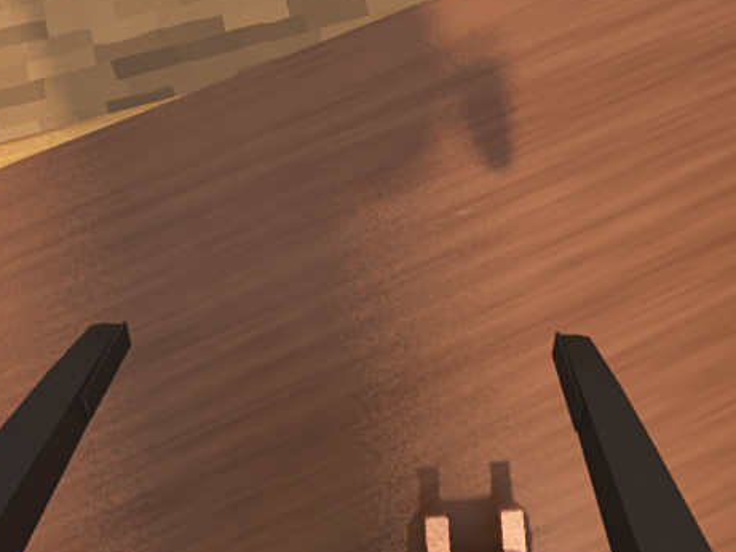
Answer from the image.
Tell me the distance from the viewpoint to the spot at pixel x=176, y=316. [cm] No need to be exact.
21

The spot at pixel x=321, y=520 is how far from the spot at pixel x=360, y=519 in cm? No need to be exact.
1

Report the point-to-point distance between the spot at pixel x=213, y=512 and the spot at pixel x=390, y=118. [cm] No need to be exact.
13

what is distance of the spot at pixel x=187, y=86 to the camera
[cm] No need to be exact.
83

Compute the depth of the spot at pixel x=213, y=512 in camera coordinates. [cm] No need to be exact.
21

